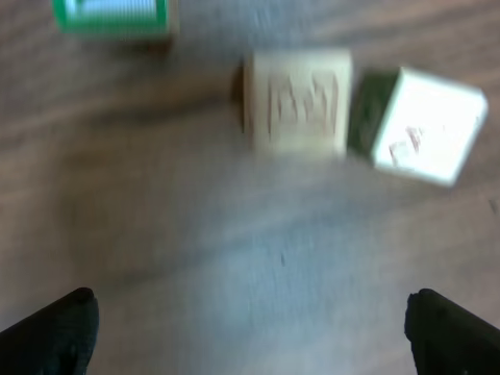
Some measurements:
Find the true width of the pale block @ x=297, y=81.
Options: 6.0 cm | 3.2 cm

3.2 cm

